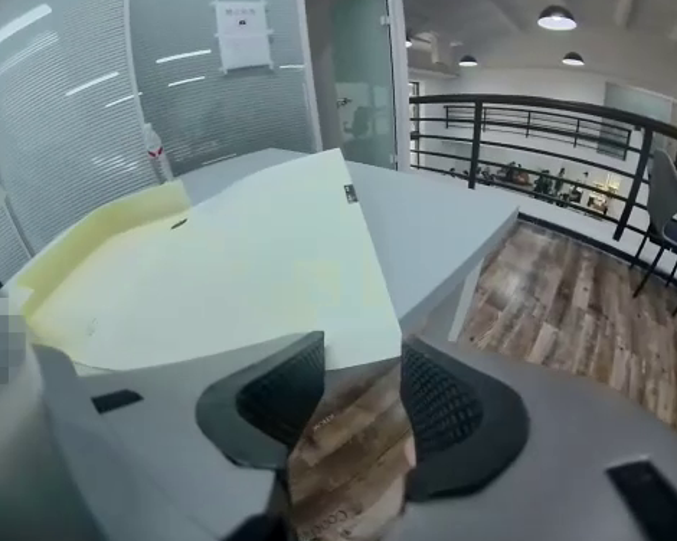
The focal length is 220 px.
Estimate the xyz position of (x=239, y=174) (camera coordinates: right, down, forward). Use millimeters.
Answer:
(-270, -246, 527)

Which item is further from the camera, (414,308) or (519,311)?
(519,311)

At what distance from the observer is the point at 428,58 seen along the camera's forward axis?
283.0cm

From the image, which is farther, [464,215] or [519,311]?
[519,311]

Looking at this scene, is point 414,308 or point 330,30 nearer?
point 414,308

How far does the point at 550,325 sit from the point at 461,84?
4993 mm

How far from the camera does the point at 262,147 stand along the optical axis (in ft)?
4.22

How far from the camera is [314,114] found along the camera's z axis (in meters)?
1.32

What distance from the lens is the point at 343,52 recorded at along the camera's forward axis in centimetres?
121.8

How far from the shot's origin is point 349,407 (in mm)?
733

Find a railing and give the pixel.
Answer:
[536, 144]

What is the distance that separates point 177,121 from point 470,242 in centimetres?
152.8

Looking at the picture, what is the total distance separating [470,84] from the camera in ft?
9.54

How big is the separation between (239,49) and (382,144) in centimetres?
149.9

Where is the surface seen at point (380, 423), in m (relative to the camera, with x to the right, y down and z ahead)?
(0.128, 0.523, 0.671)

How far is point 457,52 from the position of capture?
8.282 ft

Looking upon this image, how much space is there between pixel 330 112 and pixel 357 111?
0.29 meters

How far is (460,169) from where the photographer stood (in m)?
2.55
